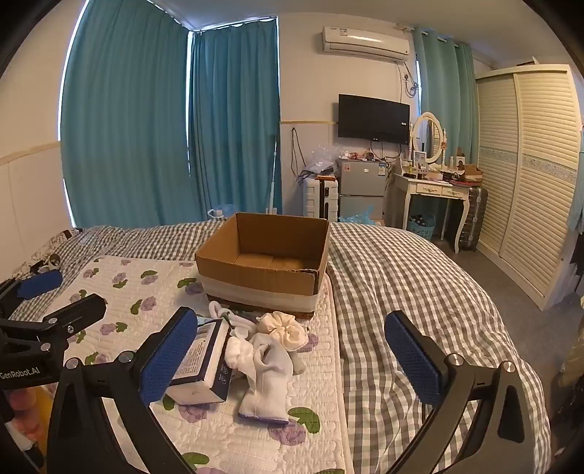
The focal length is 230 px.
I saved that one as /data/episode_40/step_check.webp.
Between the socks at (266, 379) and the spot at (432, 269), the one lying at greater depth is the spot at (432, 269).
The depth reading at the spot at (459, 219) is 70.8 in.
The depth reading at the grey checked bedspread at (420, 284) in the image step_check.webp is 15.9 in.
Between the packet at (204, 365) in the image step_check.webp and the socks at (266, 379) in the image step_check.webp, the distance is 3.0 in.
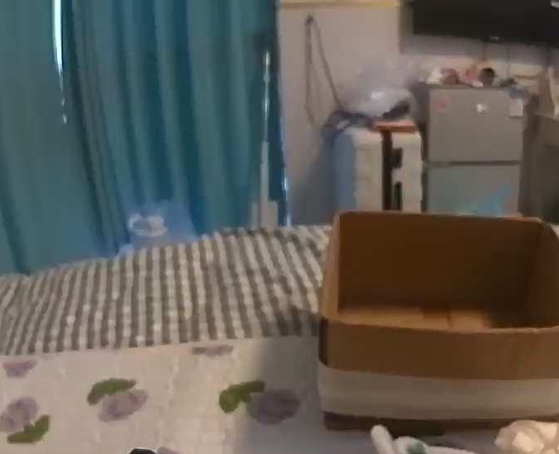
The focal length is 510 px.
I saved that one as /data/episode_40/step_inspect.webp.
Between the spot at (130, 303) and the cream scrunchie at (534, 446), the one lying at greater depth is the spot at (130, 303).
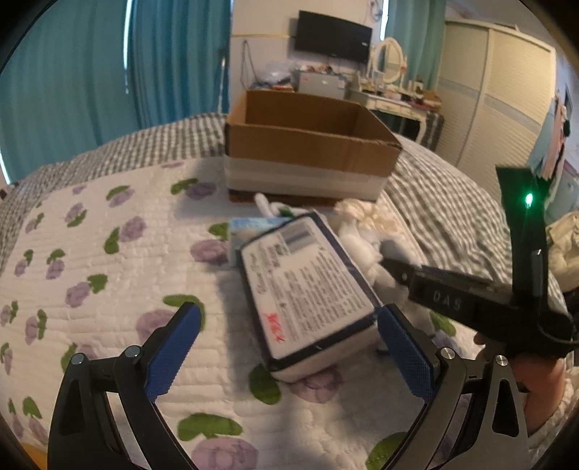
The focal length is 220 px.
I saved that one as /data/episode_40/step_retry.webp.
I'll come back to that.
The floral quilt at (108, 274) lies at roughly 7.6 in from the camera.
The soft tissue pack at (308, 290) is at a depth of 5.5 in.
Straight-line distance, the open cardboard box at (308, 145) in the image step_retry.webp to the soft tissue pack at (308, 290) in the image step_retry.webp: 6.3 in.
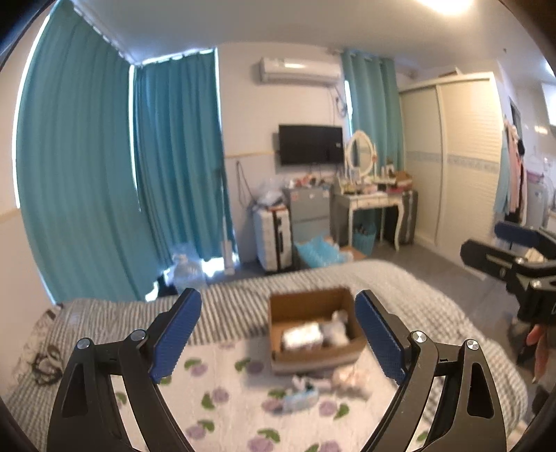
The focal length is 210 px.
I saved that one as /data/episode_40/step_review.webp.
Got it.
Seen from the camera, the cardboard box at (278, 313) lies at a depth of 22.1 in.
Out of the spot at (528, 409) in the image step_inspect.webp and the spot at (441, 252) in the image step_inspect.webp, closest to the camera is the spot at (528, 409) in the image step_inspect.webp.
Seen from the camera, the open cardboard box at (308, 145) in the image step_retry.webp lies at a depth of 8.8 in.
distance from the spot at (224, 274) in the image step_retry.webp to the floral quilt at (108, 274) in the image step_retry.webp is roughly 5.7 in
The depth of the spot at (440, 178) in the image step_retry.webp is 14.7 in.
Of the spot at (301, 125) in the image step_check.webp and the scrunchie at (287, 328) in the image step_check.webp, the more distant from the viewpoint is the spot at (301, 125) in the image step_check.webp.
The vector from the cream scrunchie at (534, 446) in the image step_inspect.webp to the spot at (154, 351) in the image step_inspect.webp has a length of 14.5 in.
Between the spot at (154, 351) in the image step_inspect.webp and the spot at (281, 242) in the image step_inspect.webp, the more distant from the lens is the spot at (281, 242) in the image step_inspect.webp.
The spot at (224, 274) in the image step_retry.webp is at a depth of 8.4 in.
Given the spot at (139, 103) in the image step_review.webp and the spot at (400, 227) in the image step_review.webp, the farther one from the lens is the spot at (400, 227) in the image step_review.webp.
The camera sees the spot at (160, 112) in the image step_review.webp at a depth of 67.1 in.
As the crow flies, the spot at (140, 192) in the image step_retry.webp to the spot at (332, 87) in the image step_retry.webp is 68.5 in.
